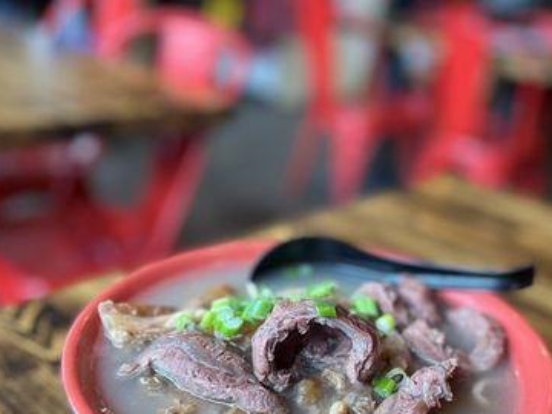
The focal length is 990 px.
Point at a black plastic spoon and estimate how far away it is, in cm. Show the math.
Location: (382, 267)
Opposite edges: (266, 255), (529, 282)
Span in the image = √((529 - 266)² + (282 - 255)²) = 264 px
Physical span ≈ 15.1 cm
Depth = focal length × physical span / span in the image = 990 × 15.1 / 264 = 56.6 cm
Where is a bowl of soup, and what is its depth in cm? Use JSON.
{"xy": [307, 388], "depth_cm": 46.6}
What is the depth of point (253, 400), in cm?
45.1
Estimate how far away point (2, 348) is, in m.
0.549
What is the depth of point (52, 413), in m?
0.508
